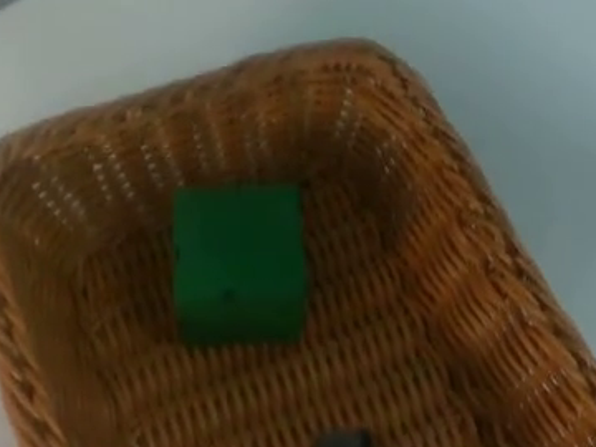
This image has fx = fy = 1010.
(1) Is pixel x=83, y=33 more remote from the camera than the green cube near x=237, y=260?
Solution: Yes.
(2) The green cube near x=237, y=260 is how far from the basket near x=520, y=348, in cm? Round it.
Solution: 11
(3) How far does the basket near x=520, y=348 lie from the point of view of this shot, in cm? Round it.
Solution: 38
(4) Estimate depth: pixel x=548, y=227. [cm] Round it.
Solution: 47
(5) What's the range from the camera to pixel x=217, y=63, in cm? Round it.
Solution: 51
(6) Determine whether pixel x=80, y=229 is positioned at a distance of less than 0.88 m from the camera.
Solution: Yes.
